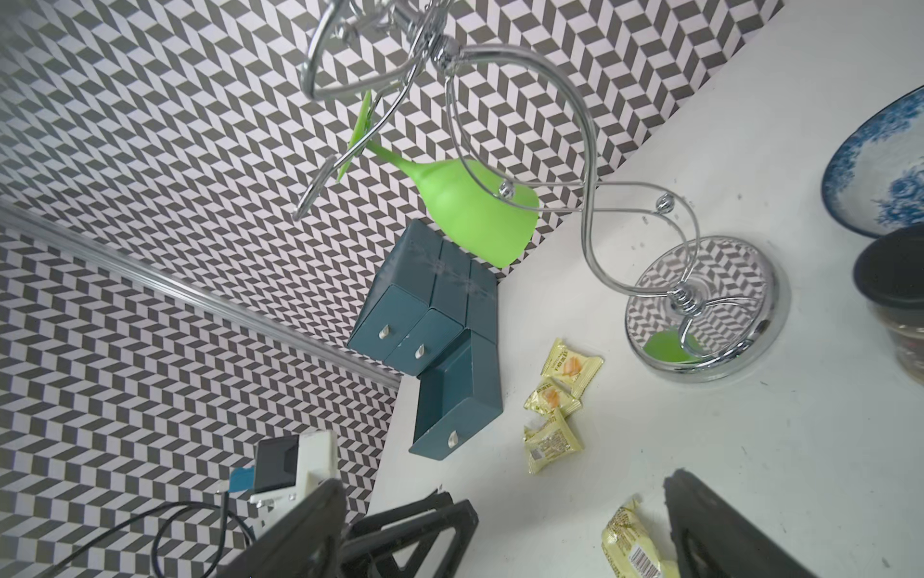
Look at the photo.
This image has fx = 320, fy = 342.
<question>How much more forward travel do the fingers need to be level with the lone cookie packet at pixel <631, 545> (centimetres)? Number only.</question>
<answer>8.9</answer>
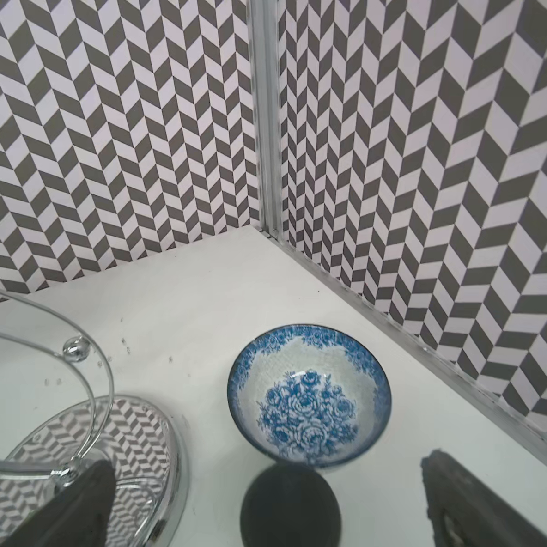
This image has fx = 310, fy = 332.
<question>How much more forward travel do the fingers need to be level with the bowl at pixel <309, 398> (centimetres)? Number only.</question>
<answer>13.9</answer>
